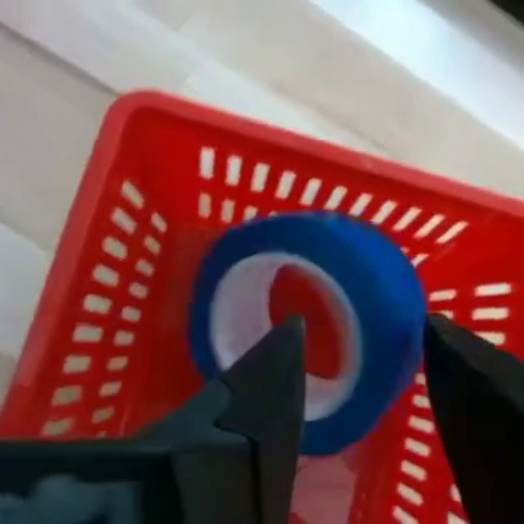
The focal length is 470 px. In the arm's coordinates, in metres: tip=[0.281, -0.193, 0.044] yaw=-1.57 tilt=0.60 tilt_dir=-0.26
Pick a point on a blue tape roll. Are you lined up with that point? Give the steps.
Blue tape roll: at (336, 248)
Spot straight below the gripper: (376, 342)
Gap right in the image ≈ -0.010 m
Gap up in the image ≈ 0.021 m
Image right, in the arm's axes = (cos(yaw), sin(yaw)) = (cos(-1.57), sin(-1.57)) = (0.001, -1.000)
Image up, in the arm's axes = (-sin(yaw), cos(yaw)) = (1.000, 0.001)
Move = gap right × image right + gap up × image up = -0.010 × (0.001, -1.000) + 0.021 × (1.000, 0.001) = (0.021, 0.010) m
New position = tip + move = (0.281, -0.193) + (0.021, 0.010) = (0.302, -0.183) m
Distance to move = √(0.021² + 0.010²) = 0.023 m
Lined up (within 0.02 m)? 0.023 ≥ 0.02, so no
